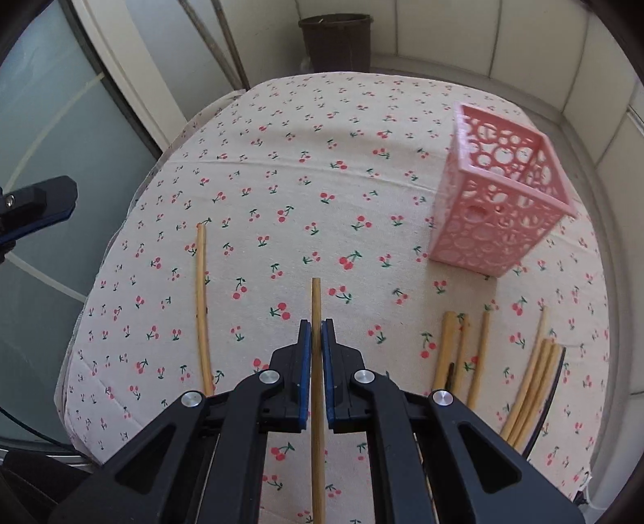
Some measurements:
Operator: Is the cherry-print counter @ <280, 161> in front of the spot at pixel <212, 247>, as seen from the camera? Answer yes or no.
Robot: No
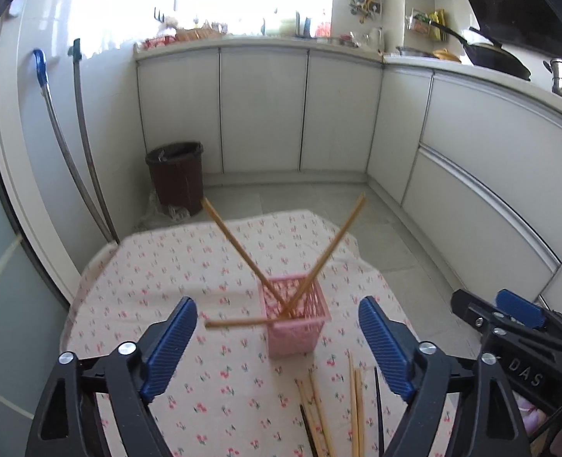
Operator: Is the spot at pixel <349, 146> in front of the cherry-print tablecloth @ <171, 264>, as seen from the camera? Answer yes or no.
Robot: No
